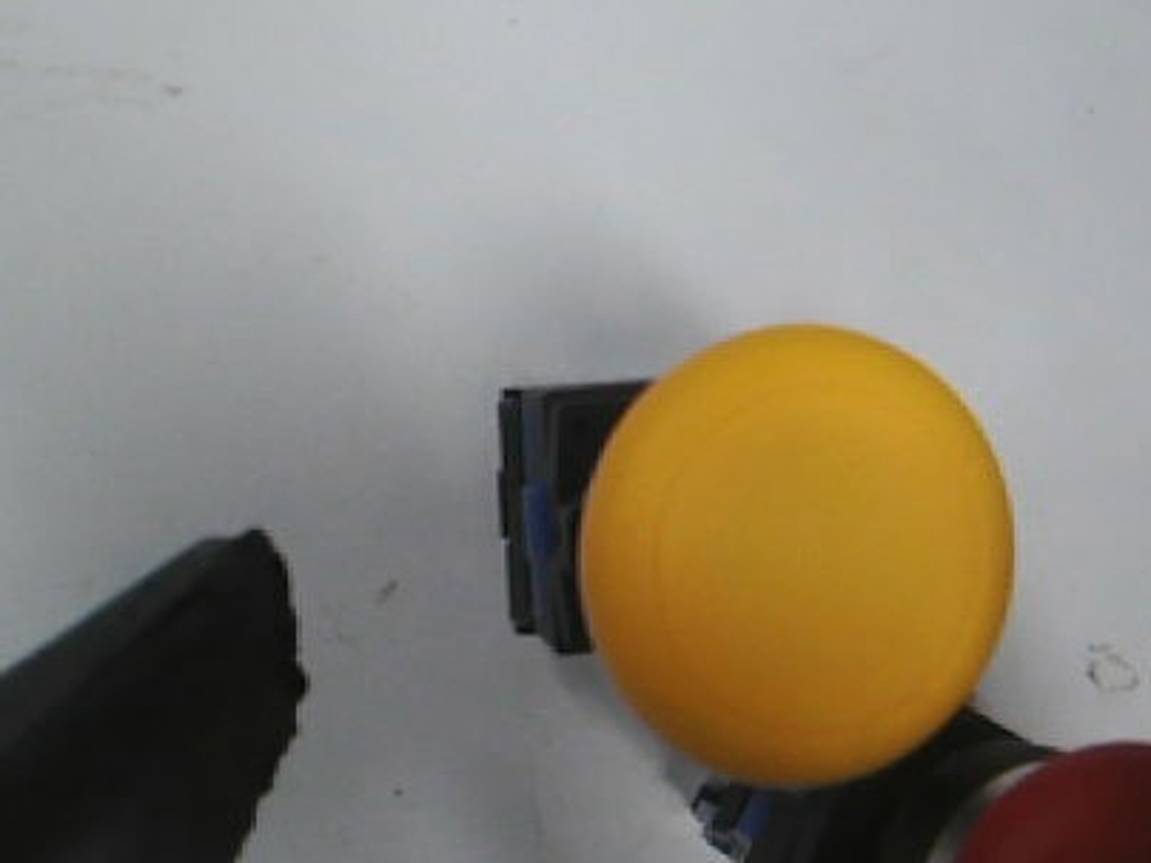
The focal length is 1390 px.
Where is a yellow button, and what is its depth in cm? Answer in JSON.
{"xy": [796, 571], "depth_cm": 11.6}
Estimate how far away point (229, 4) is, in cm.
17.8
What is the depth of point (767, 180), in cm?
19.7
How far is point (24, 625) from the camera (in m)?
0.167
